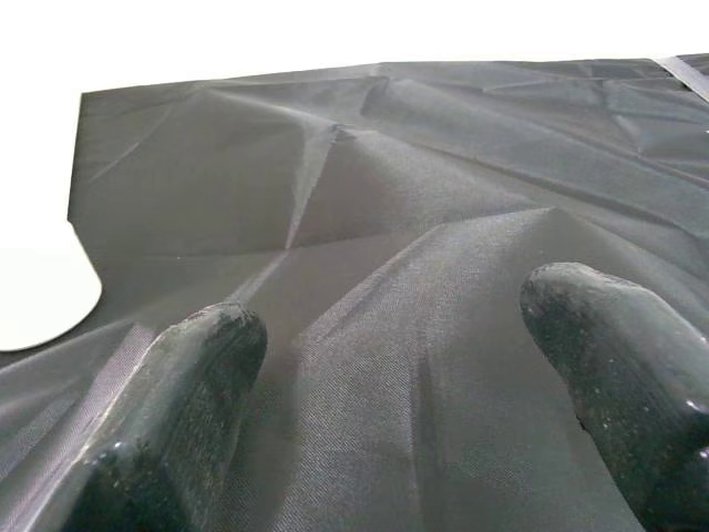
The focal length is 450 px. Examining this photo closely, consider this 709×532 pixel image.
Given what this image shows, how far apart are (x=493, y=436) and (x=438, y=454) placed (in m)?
0.014

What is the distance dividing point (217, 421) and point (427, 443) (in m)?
0.050

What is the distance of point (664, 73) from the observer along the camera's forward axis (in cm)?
34.4

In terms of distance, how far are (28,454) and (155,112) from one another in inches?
9.59

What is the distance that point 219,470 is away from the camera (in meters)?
0.076

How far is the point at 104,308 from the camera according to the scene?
152 mm

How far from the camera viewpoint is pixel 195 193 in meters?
0.218

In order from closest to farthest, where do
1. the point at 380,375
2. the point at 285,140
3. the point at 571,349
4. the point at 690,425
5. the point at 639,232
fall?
the point at 690,425 < the point at 571,349 < the point at 380,375 < the point at 639,232 < the point at 285,140

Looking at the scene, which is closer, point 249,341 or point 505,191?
point 249,341

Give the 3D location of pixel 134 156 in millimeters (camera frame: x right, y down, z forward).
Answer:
(-124, -58, 251)

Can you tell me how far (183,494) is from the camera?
0.064m

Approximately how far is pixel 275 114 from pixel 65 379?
19.5 cm

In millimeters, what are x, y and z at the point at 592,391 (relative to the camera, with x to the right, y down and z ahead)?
(40, 22, 76)

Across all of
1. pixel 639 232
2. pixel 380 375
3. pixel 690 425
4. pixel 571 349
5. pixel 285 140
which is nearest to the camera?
pixel 690 425

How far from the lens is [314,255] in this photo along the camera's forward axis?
169 millimetres

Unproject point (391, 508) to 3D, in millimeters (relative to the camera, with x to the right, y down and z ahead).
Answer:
(7, 51, 92)

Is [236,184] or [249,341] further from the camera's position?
[236,184]

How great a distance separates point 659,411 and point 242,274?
13.0 cm

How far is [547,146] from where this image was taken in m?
0.235

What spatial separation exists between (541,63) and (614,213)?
0.224m

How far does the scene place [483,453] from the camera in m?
0.101

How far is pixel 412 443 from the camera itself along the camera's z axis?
10.2 cm

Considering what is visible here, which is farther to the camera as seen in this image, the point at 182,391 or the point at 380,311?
the point at 380,311
